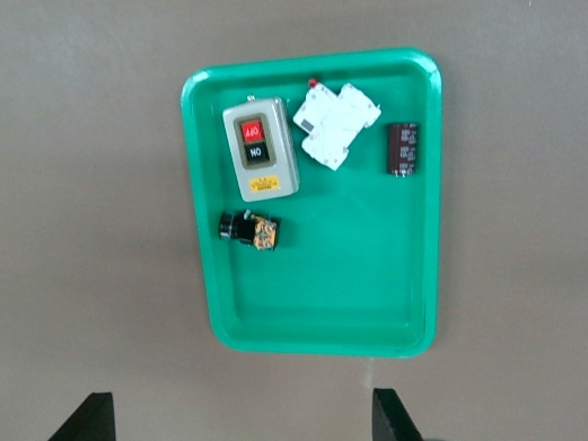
In this image, is the spot at 26,157 over 40 centimetres away from the camera? (Y/N)
Y
At what distance from the camera does the spot at 549,21 appear? I need it in centimeters. Just the number.
41.2
Give the pixel coordinates of a green tray.
360,297
